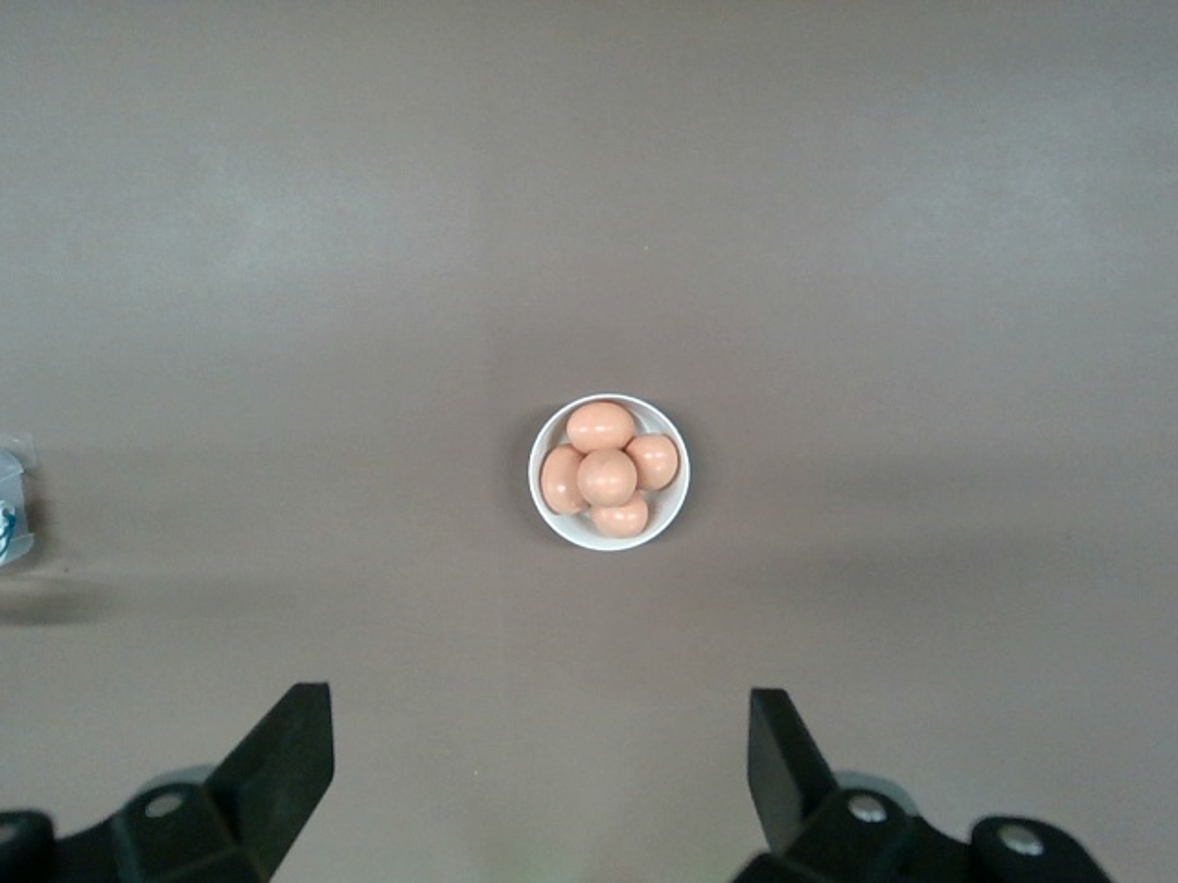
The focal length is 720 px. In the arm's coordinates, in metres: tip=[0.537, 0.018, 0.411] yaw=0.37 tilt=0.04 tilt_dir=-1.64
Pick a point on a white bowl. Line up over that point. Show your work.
White bowl: pixel (665, 501)
Going straight down, the gripper lands at: (582, 448)
Error right in the picture ≈ 0.062 m
Error up in the picture ≈ -0.043 m
Picture right, in the arm's axes = (cos(yaw), sin(yaw)) = (cos(0.37), sin(0.37)) = (0.932, 0.362)
Picture up, in the arm's axes = (-sin(yaw), cos(yaw)) = (-0.362, 0.932)
Move = error right × picture right + error up × picture up = 0.062 × (0.932, 0.362) + (-0.043) × (-0.362, 0.932) = (0.073, -0.018) m
Target = tip + move = (0.537, 0.018) + (0.073, -0.018) = (0.610, 0.000) m
Distance to move = √(0.073² + (-0.018)²) = 0.075 m
Already lined up (within 0.02 m)? 0.075 ≥ 0.02, so no
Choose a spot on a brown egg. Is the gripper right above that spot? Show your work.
Brown egg: pixel (608, 477)
Going straight down, the gripper lands at: (582, 448)
Error right in the picture ≈ 0.018 m
Error up in the picture ≈ -0.017 m
Picture right, in the arm's axes = (cos(yaw), sin(yaw)) = (cos(0.37), sin(0.37)) = (0.932, 0.362)
Picture up, in the arm's axes = (-sin(yaw), cos(yaw)) = (-0.362, 0.932)
Move = error right × picture right + error up × picture up = 0.018 × (0.932, 0.362) + (-0.017) × (-0.362, 0.932) = (0.023, -0.009) m
Target = tip + move = (0.537, 0.018) + (0.023, -0.009) = (0.560, 0.009) m
Distance to move = √(0.023² + (-0.009)²) = 0.025 m
Lined up (within 0.02 m)? 0.025 ≥ 0.02, so no
